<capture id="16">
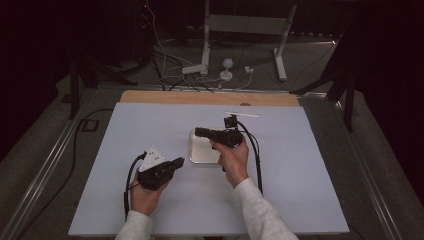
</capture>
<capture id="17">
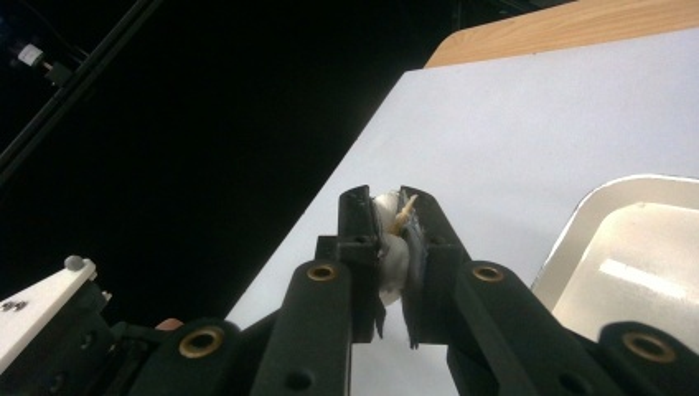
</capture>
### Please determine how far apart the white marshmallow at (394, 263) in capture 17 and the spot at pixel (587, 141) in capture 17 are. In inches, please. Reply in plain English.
Roughly 9.2 in.

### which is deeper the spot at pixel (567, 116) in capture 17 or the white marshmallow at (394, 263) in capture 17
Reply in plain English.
The spot at pixel (567, 116) in capture 17 is the farther one.

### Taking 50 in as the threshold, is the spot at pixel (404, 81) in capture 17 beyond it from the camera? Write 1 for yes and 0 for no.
0

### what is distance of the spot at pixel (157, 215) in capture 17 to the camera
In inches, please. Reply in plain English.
Roughly 31.6 in.

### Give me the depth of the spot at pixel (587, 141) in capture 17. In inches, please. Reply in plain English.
It's 9.9 in away.

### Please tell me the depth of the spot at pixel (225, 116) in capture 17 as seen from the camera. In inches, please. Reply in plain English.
It's 31.3 in away.

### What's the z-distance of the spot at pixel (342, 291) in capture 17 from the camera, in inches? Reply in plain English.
That's 2.6 in.

